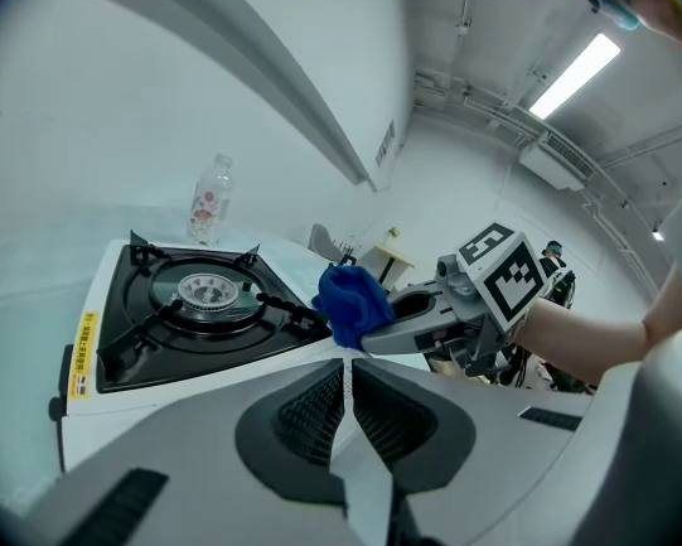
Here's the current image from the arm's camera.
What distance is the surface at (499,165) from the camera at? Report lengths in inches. 87 inches, roughly.
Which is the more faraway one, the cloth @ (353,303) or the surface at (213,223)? It would be the surface at (213,223).
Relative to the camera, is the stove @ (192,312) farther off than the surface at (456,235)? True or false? False
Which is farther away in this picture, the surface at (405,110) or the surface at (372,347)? It's the surface at (405,110).
